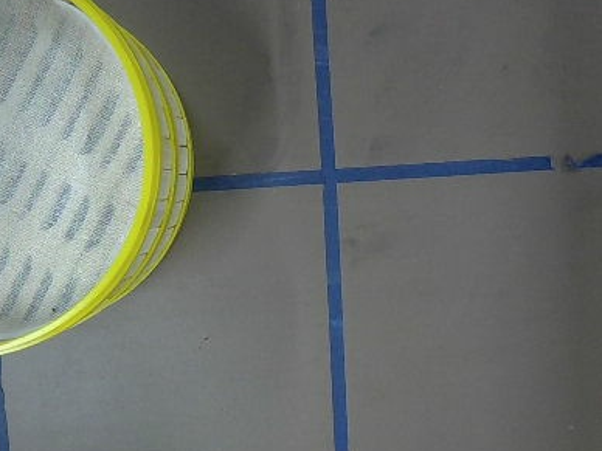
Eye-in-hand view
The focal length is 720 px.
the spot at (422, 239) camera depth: 50.2 centimeters
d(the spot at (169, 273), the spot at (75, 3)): 20.3 centimeters
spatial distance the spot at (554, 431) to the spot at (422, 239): 17.0 centimeters
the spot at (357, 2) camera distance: 49.0 centimeters
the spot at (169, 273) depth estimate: 50.3 centimeters
